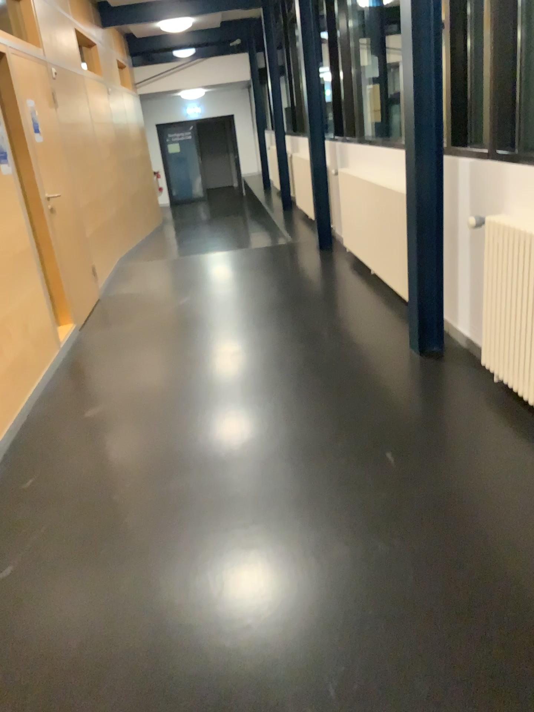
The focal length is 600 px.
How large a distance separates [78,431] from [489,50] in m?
2.83

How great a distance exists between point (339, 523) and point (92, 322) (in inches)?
130

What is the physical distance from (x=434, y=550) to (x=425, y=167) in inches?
78.1

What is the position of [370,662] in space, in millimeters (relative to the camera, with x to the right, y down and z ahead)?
(280, 842, 1599)

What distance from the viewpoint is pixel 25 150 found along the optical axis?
12.4 ft

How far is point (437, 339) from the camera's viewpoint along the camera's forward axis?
3.42 m

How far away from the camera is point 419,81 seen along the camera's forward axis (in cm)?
302

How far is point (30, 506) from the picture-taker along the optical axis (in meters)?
2.52

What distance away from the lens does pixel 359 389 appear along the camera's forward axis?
3168mm

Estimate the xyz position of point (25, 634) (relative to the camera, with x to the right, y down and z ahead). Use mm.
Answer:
(-746, 886, 1847)

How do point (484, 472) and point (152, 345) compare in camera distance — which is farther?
point (152, 345)

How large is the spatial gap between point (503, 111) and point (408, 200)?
61 cm

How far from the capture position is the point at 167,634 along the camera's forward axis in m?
1.77

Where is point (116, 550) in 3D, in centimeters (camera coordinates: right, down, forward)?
(-54, 74, 217)

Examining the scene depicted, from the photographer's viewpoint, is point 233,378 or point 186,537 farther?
point 233,378

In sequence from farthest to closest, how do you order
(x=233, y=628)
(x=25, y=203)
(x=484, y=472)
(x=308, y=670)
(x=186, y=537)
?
(x=25, y=203)
(x=484, y=472)
(x=186, y=537)
(x=233, y=628)
(x=308, y=670)

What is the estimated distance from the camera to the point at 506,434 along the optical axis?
8.52ft

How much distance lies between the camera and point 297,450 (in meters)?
2.66

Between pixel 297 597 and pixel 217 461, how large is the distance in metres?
0.91

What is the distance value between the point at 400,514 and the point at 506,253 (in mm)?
1260

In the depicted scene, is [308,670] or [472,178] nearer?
[308,670]

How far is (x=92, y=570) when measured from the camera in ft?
6.86

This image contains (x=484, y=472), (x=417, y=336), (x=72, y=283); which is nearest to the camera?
(x=484, y=472)
